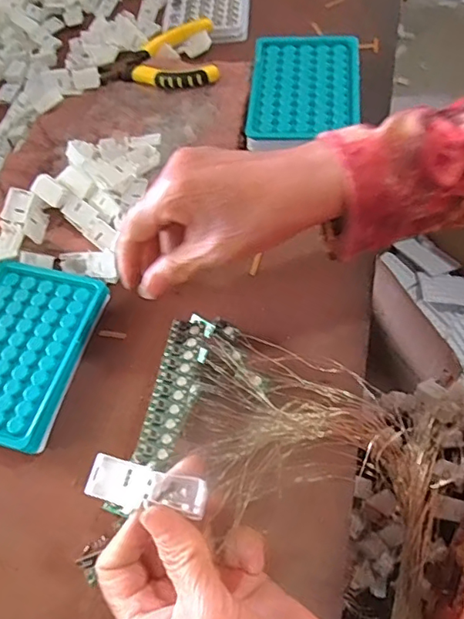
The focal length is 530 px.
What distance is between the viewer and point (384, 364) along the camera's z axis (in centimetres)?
105.9

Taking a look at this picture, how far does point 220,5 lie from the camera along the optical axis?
0.58 metres

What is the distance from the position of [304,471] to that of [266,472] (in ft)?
0.08

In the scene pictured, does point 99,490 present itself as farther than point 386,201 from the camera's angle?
No

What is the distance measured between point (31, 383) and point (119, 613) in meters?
0.18

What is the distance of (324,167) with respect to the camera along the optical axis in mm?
277

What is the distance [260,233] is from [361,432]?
0.15 metres

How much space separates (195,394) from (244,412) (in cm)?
3.3

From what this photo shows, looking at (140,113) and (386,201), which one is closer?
(386,201)

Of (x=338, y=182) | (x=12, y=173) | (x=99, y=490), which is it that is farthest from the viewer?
(x=12, y=173)

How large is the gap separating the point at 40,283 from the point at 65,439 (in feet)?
0.40

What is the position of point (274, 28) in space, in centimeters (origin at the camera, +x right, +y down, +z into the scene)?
(4.5, -29.6, 55.7)

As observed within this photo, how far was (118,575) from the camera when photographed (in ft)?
0.80

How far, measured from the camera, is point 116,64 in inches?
21.12

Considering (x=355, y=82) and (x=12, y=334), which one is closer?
(x=12, y=334)

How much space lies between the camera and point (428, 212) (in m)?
0.30

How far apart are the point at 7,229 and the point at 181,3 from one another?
0.35 m

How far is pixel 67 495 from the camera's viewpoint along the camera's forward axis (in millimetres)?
343

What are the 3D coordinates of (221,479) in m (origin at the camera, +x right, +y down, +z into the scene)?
(-0.006, 0.102, 0.314)

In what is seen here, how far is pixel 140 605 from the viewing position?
0.769ft

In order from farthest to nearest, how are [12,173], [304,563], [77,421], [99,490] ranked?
[12,173], [77,421], [304,563], [99,490]

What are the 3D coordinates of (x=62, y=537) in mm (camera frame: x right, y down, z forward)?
(-107, 144, 330)

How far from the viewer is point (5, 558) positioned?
328 millimetres
